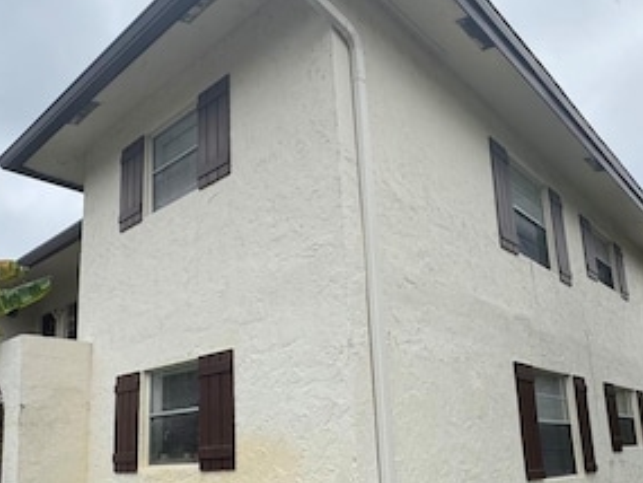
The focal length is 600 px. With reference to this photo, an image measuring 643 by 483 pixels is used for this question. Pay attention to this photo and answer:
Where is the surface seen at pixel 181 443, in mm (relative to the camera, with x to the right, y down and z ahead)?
(-1586, 2290, 6340)

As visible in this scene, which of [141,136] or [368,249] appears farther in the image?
[141,136]

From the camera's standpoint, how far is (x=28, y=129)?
8296 mm

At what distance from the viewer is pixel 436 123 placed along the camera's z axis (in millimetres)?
7449

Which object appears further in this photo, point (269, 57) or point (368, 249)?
point (269, 57)

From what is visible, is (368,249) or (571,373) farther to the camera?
(571,373)

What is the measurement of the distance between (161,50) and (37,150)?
2811 mm

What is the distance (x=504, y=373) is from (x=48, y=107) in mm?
6735

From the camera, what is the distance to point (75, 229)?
9892 millimetres

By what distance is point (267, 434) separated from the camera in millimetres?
5411

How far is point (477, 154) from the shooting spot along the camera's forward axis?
26.8ft

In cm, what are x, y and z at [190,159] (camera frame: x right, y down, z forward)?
(-162, -93, 748)

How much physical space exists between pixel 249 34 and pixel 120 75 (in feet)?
5.63

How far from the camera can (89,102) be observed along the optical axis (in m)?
7.91

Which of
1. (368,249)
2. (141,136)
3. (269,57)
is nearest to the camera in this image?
(368,249)

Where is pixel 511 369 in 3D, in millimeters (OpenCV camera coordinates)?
(2338, 1636, 7371)

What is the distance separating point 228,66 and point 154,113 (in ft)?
4.84

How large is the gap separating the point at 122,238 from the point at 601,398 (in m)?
7.86

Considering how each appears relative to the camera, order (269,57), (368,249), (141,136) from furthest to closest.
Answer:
(141,136) > (269,57) > (368,249)

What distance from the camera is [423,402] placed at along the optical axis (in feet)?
18.5

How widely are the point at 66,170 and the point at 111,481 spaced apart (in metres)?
4.95

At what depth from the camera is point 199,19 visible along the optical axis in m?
6.82

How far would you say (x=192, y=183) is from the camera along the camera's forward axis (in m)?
7.30
